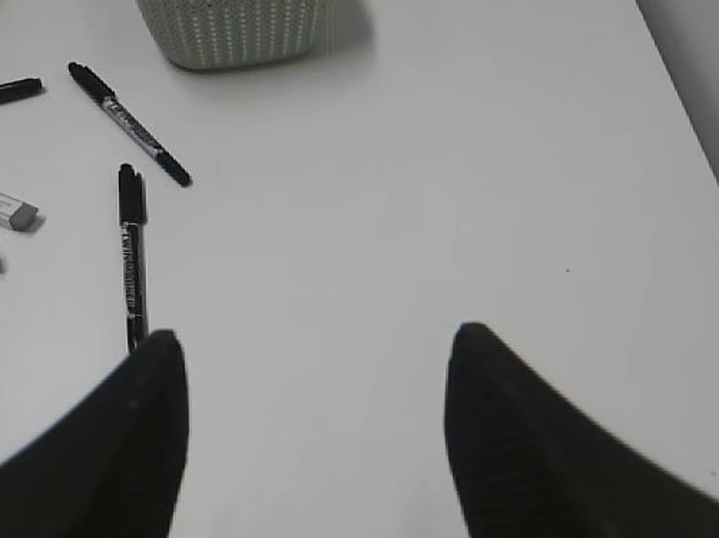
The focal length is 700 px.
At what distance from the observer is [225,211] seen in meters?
0.433

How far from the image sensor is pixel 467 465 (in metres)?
0.111

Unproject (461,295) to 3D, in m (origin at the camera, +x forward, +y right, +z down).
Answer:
(0.410, 0.059, 0.015)

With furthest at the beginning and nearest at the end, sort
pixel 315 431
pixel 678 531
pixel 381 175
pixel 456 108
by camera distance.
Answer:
pixel 456 108 > pixel 381 175 > pixel 315 431 > pixel 678 531

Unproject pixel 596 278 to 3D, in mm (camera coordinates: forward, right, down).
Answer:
(424, 139, 5)

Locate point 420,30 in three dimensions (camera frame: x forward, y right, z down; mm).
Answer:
(543, 47, -186)

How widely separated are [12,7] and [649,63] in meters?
0.491

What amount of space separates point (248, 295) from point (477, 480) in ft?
0.998

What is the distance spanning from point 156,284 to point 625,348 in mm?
264

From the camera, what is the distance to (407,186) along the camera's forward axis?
1.490 ft

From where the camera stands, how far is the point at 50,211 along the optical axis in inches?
16.69

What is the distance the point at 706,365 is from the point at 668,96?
21.9 cm

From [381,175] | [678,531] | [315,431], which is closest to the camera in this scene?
[678,531]

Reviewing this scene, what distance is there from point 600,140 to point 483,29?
135mm

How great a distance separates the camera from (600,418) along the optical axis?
1.228 feet

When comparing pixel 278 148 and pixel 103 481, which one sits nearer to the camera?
pixel 103 481

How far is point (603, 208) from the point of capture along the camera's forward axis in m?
0.455

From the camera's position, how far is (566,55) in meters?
0.537

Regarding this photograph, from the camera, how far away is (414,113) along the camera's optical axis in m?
0.493

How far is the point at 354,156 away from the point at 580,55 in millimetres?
205

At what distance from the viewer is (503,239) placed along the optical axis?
43.5 centimetres

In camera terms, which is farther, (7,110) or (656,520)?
(7,110)

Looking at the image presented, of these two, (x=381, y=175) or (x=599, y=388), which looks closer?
(x=599, y=388)
